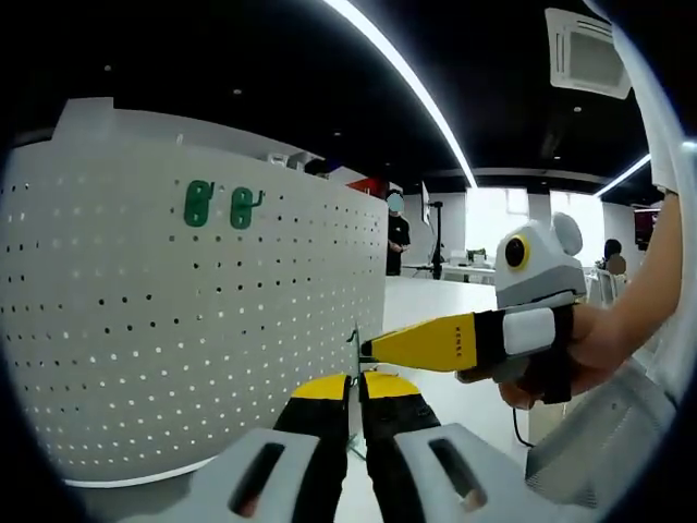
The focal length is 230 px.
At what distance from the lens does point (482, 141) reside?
310.7cm

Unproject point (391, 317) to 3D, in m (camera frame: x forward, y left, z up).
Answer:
(0.888, -0.159, -0.203)

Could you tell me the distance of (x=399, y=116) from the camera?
2.75 meters

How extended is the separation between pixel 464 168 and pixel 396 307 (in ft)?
12.10

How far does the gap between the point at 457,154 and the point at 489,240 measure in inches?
96.16

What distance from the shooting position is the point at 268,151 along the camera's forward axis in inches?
108.72

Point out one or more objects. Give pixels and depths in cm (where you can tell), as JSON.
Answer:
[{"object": "hook", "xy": [357, 351]}, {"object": "white perforated mounting plate", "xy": [163, 327], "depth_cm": 15.7}, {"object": "white table", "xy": [457, 311]}]

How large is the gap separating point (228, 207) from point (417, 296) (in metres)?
1.19

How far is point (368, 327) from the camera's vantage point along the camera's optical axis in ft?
1.49

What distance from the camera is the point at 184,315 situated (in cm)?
17.6

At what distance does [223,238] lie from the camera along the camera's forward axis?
20.7 cm

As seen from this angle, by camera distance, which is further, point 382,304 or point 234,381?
point 382,304

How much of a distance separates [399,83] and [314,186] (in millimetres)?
2727

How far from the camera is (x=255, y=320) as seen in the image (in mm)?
245

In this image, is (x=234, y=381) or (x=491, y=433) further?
(x=491, y=433)

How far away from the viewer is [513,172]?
3771mm

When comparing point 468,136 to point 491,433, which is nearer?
point 491,433

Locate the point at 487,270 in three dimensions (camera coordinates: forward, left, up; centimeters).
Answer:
(300.3, -202.5, -6.6)
